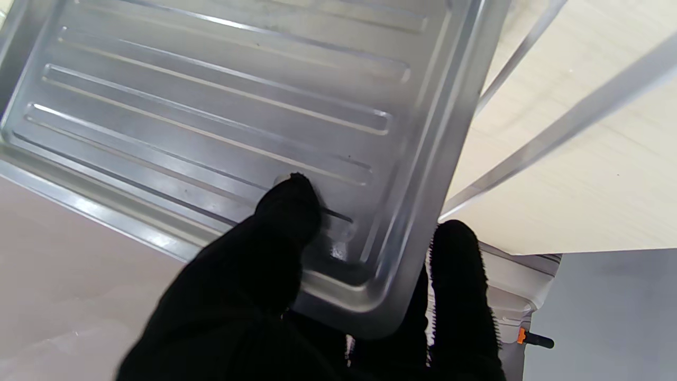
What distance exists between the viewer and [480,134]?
252mm

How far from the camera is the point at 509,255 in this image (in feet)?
1.560

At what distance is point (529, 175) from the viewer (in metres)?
0.279

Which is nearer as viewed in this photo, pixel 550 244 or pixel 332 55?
pixel 332 55

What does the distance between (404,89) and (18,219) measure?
1.636ft

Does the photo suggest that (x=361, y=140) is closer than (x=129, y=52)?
Yes

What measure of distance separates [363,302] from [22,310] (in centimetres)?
45.3

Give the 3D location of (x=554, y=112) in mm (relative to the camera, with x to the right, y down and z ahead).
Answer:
(163, -59, 203)

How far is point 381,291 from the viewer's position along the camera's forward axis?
105 millimetres

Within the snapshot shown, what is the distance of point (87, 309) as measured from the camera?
35.2 cm

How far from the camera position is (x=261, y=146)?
130 millimetres

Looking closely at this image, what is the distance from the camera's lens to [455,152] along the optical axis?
0.105 metres

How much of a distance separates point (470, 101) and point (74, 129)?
0.607 ft

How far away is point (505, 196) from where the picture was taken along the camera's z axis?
33.1 centimetres

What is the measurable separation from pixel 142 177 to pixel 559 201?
0.369 m

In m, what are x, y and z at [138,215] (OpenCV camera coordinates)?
(-0.084, 0.008, 0.129)

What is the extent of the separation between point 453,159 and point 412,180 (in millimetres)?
16

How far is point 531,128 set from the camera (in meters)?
0.224

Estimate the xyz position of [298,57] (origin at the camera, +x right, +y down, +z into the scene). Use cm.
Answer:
(-1.2, -6.1, 12.7)

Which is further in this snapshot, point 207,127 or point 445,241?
point 207,127

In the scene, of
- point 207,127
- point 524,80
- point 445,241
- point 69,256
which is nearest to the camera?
point 445,241

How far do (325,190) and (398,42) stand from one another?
0.068m

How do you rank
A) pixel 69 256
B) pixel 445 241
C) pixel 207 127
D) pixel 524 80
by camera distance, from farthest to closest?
pixel 69 256 > pixel 524 80 > pixel 207 127 > pixel 445 241
